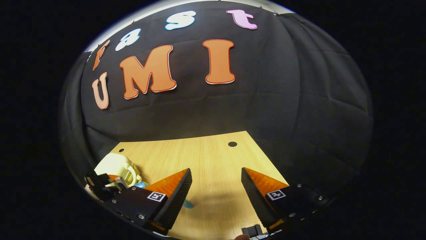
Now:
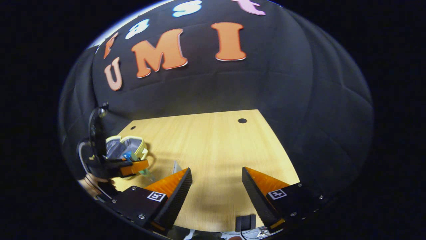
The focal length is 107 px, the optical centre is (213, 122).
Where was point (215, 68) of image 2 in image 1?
[205, 91]
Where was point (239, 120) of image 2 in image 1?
[229, 144]
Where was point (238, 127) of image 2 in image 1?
[229, 150]
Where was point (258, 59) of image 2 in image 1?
[247, 80]
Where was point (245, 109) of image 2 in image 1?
[234, 131]
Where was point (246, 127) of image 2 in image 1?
[236, 150]
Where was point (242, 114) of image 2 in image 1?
[231, 137]
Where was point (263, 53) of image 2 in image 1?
[252, 74]
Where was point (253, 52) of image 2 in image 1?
[242, 73]
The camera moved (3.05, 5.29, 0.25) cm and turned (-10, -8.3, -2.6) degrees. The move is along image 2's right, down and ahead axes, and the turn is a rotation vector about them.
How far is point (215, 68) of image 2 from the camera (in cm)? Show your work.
Match in image 1: (205, 91)
Lens distortion: too large to triangulate
Depth ≈ 52.1 cm
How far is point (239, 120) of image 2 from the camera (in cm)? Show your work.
Match in image 1: (229, 144)
Lens distortion: small
Corrected for the turn = (229, 144) rotated by (10, 8.3, 2.6) degrees = (244, 126)
Disparity in y = 126 - 120 = 6 px, too small to triangulate
Depth ≈ 62.5 cm
